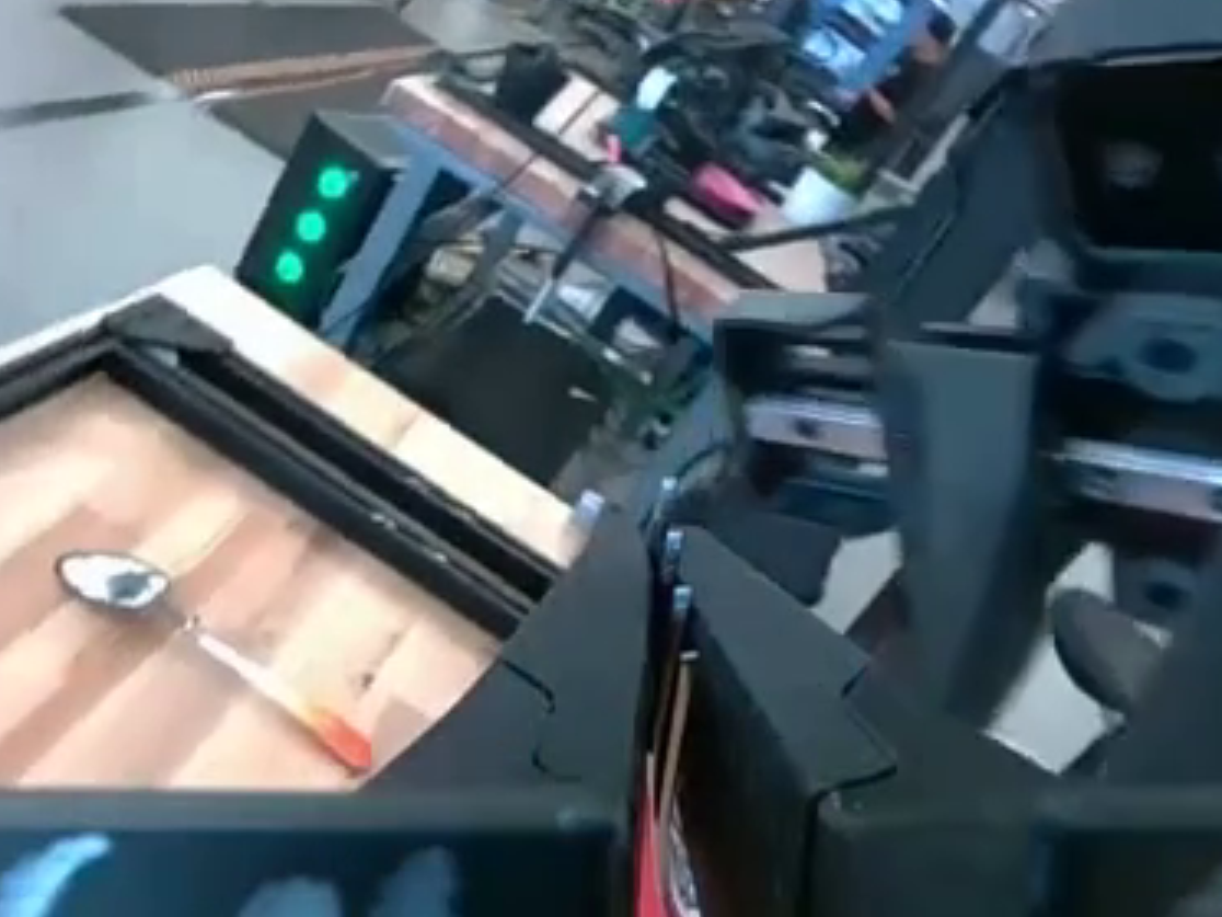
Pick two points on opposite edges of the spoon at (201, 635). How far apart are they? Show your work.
True size ≈ 16.5 cm
Edge pixels: (71, 554), (366, 738)
Size in pixels = √((366 - 71)² + (738 - 554)²) = 348 px
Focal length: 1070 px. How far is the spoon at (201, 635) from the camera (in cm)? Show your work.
Depth = focal length · true size / size in pixels = 1070 · 16.5 / 348 = 50.7 cm
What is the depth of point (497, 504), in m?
0.734
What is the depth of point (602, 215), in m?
1.578
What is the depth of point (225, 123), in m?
3.393
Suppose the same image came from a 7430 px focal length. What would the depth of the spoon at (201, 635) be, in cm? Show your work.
Depth = focal length · true size / size in pixels = 7430 · 16.5 / 348 = 352.3 cm
